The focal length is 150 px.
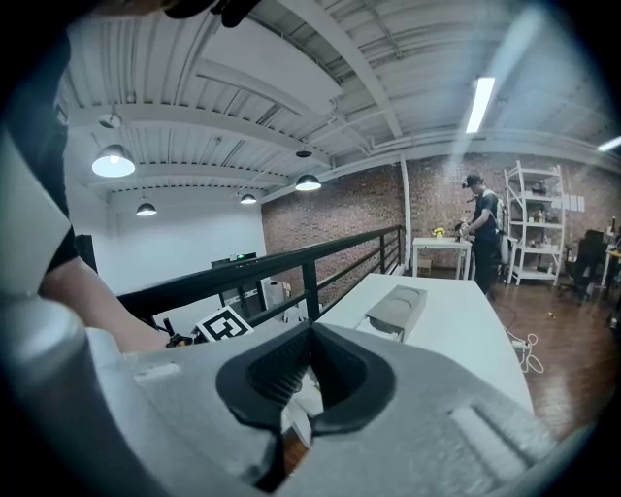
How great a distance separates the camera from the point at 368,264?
138.79 inches

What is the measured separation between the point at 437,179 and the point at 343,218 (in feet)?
7.71

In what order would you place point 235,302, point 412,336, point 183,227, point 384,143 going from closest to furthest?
point 412,336, point 384,143, point 183,227, point 235,302

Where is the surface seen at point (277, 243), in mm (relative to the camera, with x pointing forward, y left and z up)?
(5763, 1400, 278)

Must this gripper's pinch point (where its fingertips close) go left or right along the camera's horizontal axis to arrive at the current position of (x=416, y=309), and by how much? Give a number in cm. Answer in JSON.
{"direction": "right", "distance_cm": 31.3}

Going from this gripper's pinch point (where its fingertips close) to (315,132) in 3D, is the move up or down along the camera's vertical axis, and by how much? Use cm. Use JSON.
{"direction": "up", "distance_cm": 237.4}

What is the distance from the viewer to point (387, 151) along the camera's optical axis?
2687 millimetres

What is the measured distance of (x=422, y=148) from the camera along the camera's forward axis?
2.27m

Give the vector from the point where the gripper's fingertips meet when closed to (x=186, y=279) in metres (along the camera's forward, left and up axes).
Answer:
(0.234, 0.350, -0.030)

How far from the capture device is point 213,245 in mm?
4632

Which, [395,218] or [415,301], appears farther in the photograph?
[395,218]

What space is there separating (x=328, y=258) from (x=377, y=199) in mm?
2102

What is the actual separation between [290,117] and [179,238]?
15.357ft

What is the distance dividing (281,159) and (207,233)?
3.63m

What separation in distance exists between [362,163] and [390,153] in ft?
2.29

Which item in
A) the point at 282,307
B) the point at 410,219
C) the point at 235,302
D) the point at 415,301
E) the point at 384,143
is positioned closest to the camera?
the point at 415,301

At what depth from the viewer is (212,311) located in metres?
4.30

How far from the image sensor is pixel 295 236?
502.6cm

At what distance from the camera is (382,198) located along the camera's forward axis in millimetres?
3070

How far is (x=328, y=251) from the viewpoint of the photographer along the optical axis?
84.4 centimetres

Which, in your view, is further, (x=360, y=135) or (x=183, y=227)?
(x=183, y=227)

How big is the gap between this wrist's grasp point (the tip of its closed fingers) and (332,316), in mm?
433

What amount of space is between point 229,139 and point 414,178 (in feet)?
12.58

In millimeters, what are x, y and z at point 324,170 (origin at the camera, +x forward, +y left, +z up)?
(3885, -358, 2283)

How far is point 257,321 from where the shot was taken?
515 mm

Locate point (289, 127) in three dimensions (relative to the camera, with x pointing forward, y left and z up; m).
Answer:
(2.211, 0.410, 2.241)

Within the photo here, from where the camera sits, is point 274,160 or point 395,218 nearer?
point 395,218
